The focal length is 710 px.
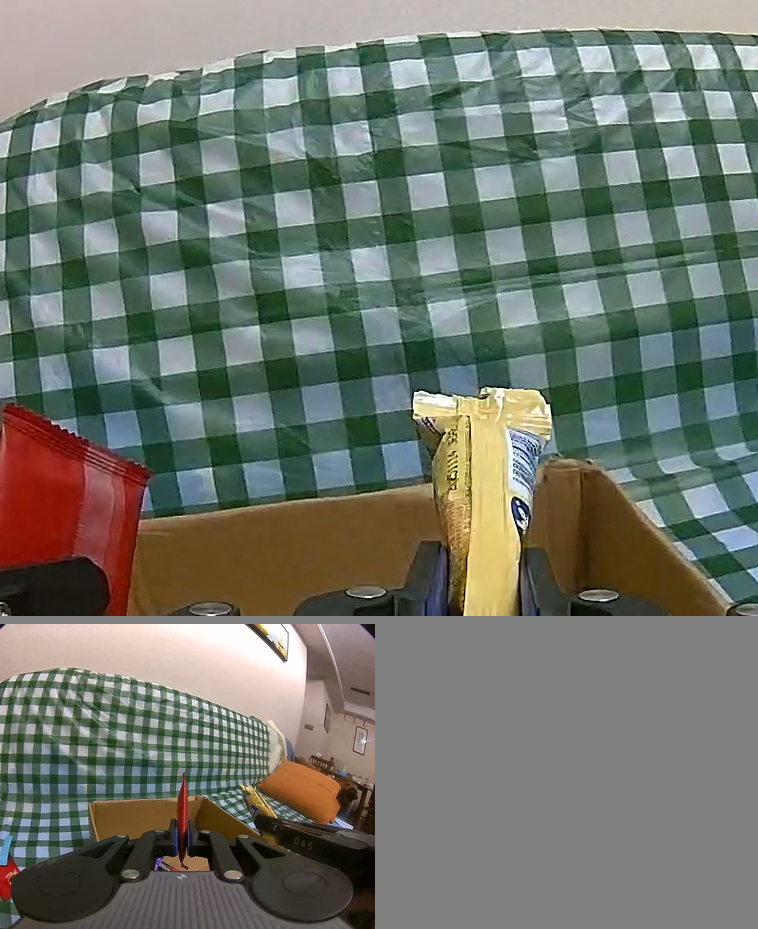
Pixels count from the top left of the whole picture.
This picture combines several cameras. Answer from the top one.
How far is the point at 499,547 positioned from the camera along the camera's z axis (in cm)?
12.4

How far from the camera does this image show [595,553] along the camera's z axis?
367mm

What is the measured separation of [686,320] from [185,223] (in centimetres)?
45.9

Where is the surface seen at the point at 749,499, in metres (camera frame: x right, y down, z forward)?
(0.311, 0.159, 0.528)

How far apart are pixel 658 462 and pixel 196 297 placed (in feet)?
1.438

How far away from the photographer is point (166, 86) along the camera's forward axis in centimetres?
64.0

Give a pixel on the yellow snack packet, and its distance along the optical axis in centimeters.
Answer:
(485, 519), 13.1 centimeters

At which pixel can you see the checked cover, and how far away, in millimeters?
[491,232], 625 millimeters

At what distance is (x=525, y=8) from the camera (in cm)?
77.5

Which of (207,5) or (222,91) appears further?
(207,5)

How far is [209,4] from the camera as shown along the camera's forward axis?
0.767 meters

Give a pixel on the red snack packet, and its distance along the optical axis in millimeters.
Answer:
(57, 519), 178 millimeters

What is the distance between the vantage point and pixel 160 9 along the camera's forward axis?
0.766 meters

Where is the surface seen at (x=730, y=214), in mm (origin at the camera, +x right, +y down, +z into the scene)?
(332, -97, 624)

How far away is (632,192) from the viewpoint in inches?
24.69

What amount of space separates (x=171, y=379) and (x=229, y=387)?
0.053 metres

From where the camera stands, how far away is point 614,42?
0.651 m

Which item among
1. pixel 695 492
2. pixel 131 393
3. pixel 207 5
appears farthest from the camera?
pixel 207 5

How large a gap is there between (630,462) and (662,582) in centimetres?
33.8

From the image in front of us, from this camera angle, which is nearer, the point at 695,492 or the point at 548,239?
the point at 695,492
